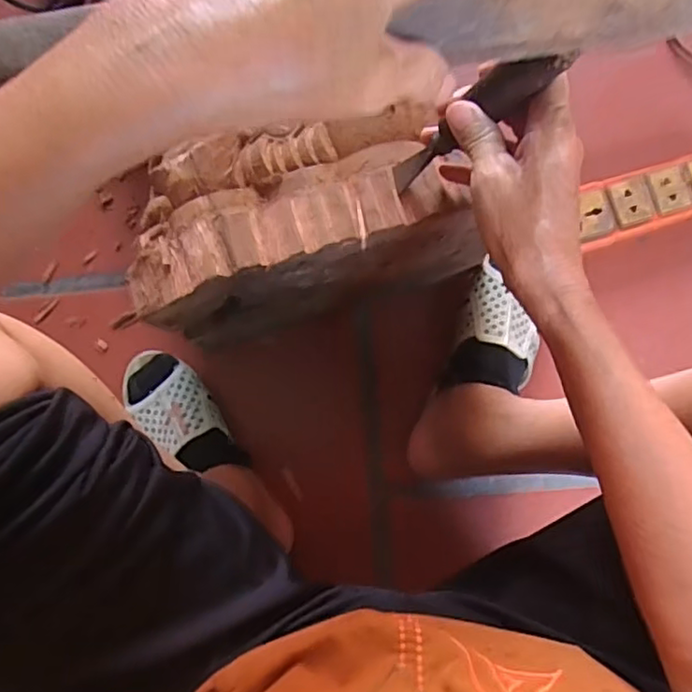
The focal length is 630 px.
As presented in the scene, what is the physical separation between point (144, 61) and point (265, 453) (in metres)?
0.511

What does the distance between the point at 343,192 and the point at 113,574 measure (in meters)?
0.276

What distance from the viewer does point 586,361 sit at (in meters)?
0.330

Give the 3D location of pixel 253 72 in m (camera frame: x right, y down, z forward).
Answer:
(-0.028, -0.083, 0.190)

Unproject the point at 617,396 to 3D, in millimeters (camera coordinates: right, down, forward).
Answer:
(139, 26, 323)

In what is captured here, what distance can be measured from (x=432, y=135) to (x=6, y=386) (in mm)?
281

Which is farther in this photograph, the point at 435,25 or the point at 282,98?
the point at 435,25

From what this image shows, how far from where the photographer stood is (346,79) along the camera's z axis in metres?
0.213

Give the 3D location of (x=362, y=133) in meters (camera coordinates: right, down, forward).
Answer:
(0.012, -0.155, 0.458)

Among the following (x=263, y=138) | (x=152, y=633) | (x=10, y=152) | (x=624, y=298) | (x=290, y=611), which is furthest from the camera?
(x=624, y=298)

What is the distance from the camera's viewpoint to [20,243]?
7.95 inches

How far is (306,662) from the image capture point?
1.063ft

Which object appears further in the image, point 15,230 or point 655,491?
point 655,491

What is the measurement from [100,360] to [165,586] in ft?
1.212

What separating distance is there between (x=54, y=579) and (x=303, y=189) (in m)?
0.288

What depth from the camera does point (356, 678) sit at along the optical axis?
315 mm

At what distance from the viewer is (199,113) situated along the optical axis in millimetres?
190

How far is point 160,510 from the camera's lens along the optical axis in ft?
1.127

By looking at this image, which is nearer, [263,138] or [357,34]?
[357,34]

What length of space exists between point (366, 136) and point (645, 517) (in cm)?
30.9

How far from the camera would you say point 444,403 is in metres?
0.573

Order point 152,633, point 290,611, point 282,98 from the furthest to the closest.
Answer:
point 290,611
point 152,633
point 282,98

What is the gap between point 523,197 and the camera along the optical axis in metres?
0.330
